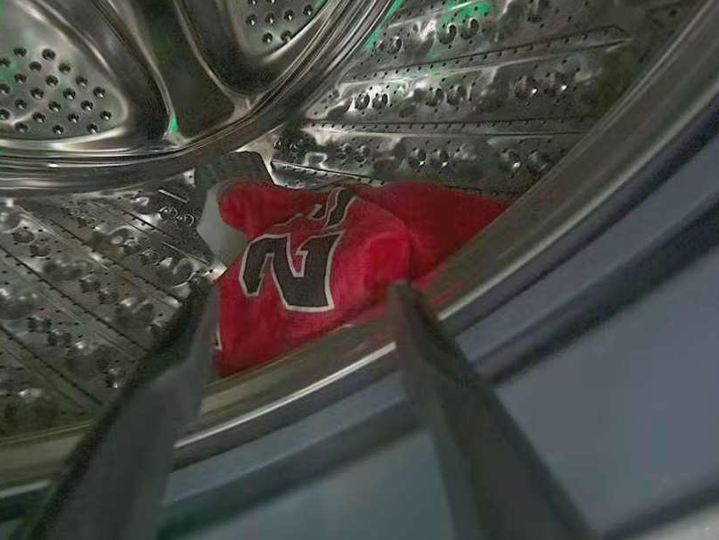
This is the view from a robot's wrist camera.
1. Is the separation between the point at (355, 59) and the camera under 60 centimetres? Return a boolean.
true
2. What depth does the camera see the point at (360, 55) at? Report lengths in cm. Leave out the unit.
37.7
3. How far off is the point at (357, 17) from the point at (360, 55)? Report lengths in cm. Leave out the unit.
2.9
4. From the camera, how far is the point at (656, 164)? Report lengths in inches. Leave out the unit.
5.5
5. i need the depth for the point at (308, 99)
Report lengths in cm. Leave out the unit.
39.9
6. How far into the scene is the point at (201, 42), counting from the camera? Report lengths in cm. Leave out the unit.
34.5
